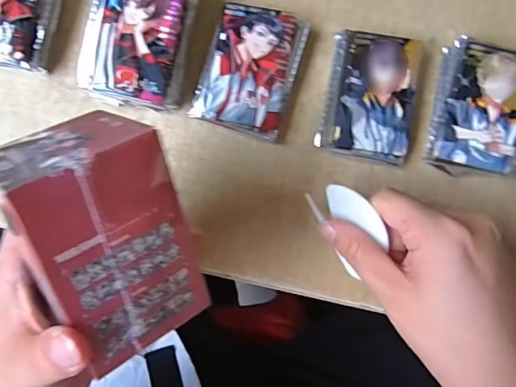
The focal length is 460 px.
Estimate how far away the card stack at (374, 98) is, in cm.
33.4
